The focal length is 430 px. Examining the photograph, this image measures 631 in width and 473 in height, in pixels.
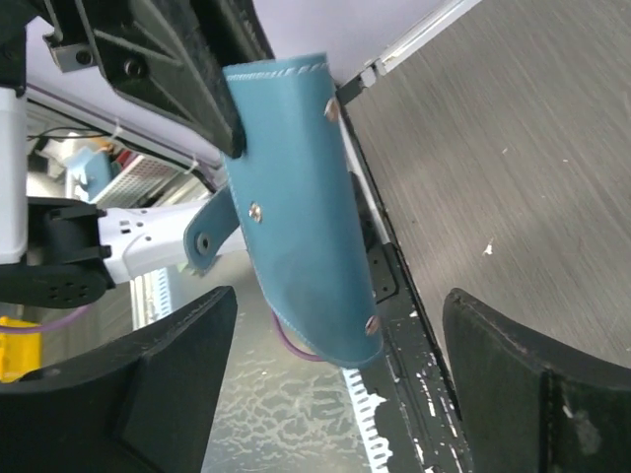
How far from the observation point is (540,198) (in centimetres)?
45.7

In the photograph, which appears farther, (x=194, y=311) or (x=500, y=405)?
(x=194, y=311)

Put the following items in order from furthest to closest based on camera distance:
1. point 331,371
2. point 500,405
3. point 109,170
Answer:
point 109,170, point 331,371, point 500,405

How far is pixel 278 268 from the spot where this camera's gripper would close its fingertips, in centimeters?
2.5

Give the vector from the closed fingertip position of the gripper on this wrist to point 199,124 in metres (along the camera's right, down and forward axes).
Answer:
(-0.050, -0.061, 0.011)

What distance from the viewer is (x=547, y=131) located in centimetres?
46.9

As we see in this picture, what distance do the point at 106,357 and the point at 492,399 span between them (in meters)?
0.084

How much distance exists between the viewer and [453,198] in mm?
524

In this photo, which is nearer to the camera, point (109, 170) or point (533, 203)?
point (533, 203)

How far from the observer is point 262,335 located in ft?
2.185

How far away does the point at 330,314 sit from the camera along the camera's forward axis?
142 millimetres

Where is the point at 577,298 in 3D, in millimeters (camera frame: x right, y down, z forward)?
(265, 62, 411)

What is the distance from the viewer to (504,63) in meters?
0.521

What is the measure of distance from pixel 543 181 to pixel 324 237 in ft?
1.370

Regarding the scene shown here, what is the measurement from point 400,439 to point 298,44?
0.587m

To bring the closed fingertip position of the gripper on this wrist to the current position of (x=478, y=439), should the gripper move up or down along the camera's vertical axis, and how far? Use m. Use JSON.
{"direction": "down", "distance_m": 0.033}

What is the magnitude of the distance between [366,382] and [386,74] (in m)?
0.445

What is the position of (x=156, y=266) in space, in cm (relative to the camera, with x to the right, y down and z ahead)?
(-16.0, 3.0, 44.1)

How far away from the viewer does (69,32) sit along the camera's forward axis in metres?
0.178

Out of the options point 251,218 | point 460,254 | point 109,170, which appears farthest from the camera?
point 109,170

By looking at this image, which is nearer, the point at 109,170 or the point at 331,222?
the point at 331,222

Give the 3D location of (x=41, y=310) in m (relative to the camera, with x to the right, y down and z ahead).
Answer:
(-0.268, 0.073, 0.434)

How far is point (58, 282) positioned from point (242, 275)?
358 mm

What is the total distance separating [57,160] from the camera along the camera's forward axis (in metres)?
1.147

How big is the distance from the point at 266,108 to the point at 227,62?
47 millimetres

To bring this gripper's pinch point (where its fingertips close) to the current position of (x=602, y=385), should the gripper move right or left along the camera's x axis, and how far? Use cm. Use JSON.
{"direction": "right", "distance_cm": 3.3}

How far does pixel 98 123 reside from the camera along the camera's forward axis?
26.91 inches
